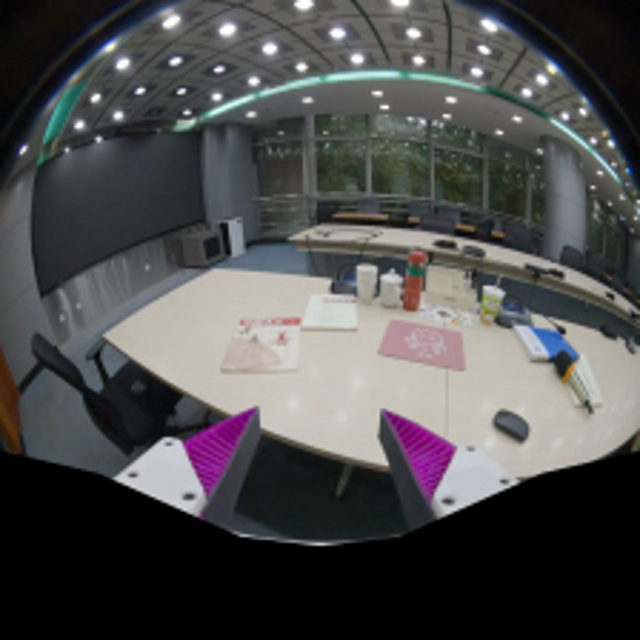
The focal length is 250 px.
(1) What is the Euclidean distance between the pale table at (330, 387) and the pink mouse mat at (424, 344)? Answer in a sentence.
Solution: Measured in 3D, the distance from the pale table at (330, 387) to the pink mouse mat at (424, 344) is 0.33 m.
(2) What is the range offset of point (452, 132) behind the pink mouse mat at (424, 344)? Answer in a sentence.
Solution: The depth of point (452, 132) exceeds that of the pink mouse mat at (424, 344) by 2.84 m.
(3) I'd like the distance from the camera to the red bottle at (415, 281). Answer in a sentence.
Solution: In this image, the depth of the red bottle at (415, 281) is roughly 0.85 m.
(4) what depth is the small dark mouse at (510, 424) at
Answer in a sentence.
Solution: The range from the camera to the small dark mouse at (510, 424) is 0.39 m.
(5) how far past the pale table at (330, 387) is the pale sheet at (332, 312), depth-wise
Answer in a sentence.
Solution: The distance from the camera to the pale sheet at (332, 312) exceeds that to the pale table at (330, 387) by 0.31 m.
